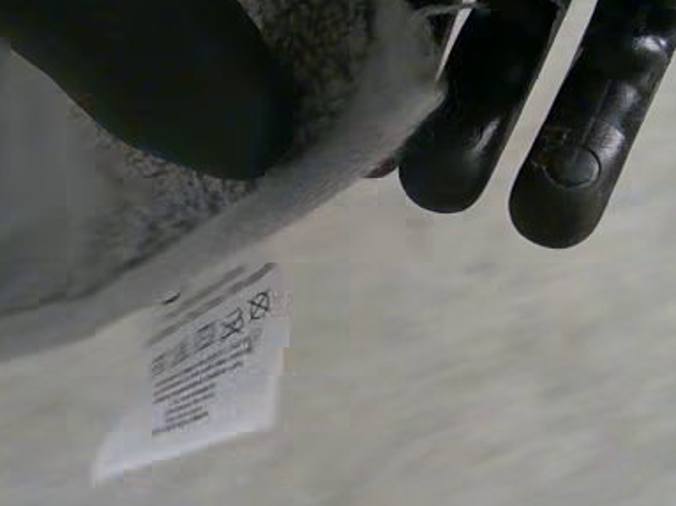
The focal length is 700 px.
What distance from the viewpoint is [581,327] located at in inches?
23.87

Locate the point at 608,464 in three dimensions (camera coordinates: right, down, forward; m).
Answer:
(0.238, 0.186, 0.614)

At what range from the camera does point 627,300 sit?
2.012 ft

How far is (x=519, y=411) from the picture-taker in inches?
23.43

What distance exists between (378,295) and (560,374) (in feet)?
0.585

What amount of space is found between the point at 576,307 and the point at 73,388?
41.4cm

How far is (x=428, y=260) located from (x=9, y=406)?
0.335 meters

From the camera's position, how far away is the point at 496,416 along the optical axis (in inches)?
23.25

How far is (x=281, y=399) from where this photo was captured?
545mm

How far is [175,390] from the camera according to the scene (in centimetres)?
52.7

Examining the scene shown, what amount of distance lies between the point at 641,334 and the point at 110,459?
455 mm

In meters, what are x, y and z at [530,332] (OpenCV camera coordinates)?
(0.165, 0.068, 0.597)

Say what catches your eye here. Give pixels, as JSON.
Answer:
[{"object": "small white care label", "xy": [196, 372]}]

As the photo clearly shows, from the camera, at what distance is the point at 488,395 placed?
58.9cm

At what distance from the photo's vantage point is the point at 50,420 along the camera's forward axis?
0.504 meters
